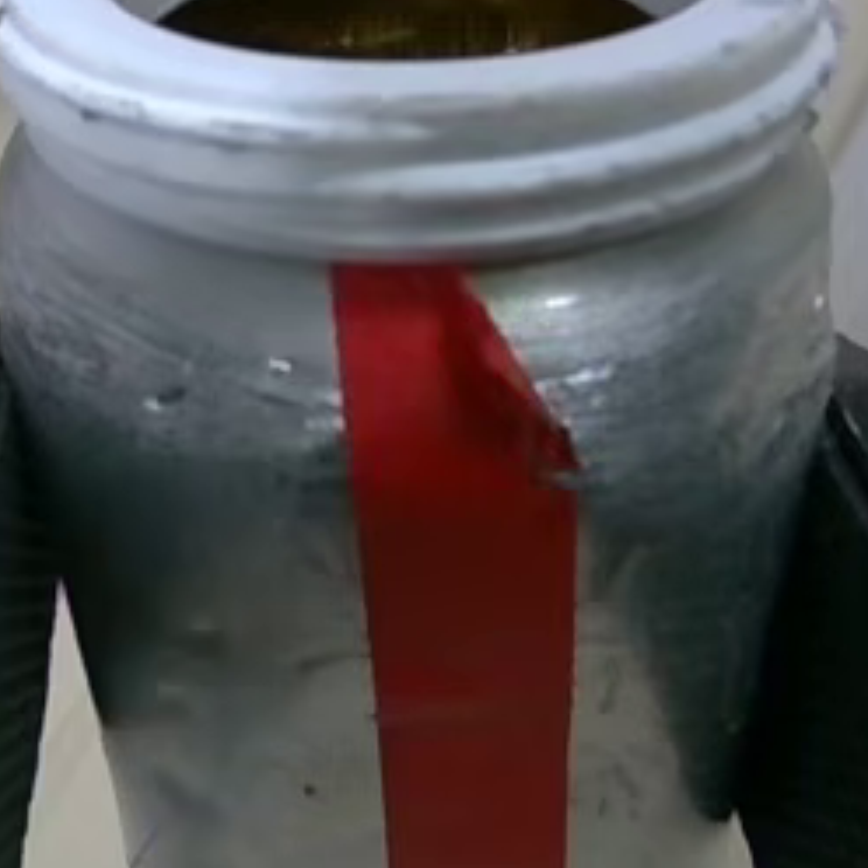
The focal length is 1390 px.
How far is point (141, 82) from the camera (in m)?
0.060
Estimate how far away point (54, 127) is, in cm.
6.4
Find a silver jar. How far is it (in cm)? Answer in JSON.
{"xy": [624, 187], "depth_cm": 5.9}
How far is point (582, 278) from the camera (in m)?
0.060
